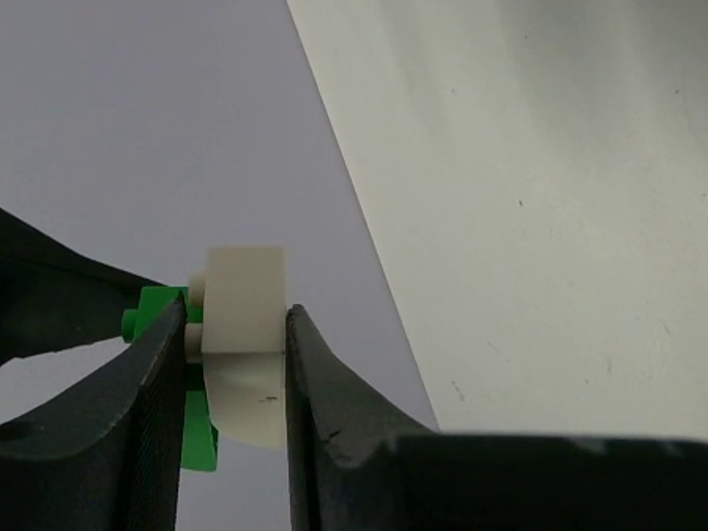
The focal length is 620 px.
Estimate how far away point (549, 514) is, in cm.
3.1
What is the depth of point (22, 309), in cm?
19.5
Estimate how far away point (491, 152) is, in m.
0.288
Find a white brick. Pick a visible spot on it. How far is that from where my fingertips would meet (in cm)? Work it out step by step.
Where the fingertips would meet: at (239, 312), depth ≈ 14.9 cm
White brick: at (243, 337), depth ≈ 13.8 cm
Ahead = object depth − fingertip depth = 13.8 − 14.9 = -1.1 cm
Right of the fingertips ≈ 0.1 cm
Down from the fingertips ≈ 0.4 cm
Distance = √(ahead² + right² + down²) = √((-1.1)² + 0.1² + 0.4²) = 1.2 cm
